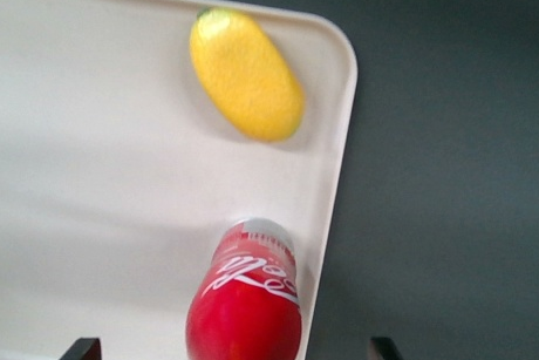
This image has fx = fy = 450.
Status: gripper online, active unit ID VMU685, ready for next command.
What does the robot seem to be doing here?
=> Handling items on a tray
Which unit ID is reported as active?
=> VMU685
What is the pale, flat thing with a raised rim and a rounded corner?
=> A tray
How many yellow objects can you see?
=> One
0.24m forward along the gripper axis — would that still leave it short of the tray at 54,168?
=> no
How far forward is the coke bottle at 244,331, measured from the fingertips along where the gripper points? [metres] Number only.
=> 0.013
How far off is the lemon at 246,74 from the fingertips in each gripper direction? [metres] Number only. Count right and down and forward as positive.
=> (0.003, -0.103, 0.100)
